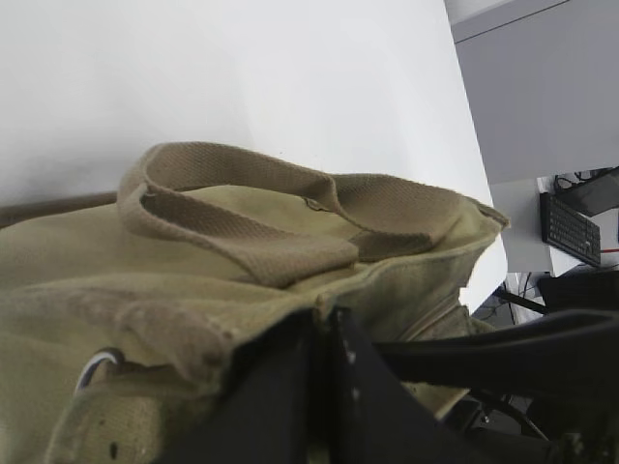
How much more distant than pixel column 264, row 91 is pixel column 600, row 140? I need it in mm.
593 mm

In this picture, how far from the camera is pixel column 496, row 143? I need it in mm.
1117 mm

Measure how far pixel column 264, row 91 and pixel column 188, row 446 are from each other. I need it in mm.
363 mm

Distance from pixel column 574, row 175 to pixel column 15, row 203? I need it in mm.
1309 mm

At what distance from the camera does pixel column 188, row 446 appear? I need it in mm.
64 mm

How far away does pixel column 15, row 203 sit from the point where this was shot? I need it in mm.
264 mm

From the camera, how far is pixel column 111, row 75? I need it in mm.
309 mm

